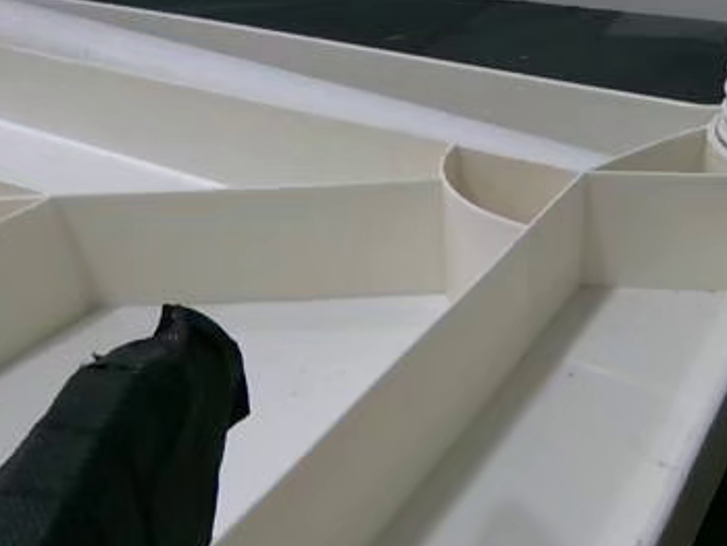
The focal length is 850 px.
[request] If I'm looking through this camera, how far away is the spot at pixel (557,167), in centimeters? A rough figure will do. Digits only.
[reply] 24
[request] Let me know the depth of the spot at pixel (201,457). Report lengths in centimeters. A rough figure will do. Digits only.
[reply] 9
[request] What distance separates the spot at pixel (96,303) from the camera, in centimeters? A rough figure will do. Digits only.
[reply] 26
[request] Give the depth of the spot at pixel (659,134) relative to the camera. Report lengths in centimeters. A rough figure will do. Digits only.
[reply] 26
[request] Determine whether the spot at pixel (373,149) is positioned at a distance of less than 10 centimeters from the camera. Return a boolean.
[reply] false
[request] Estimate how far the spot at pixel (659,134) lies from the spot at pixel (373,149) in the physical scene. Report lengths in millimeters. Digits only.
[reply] 93
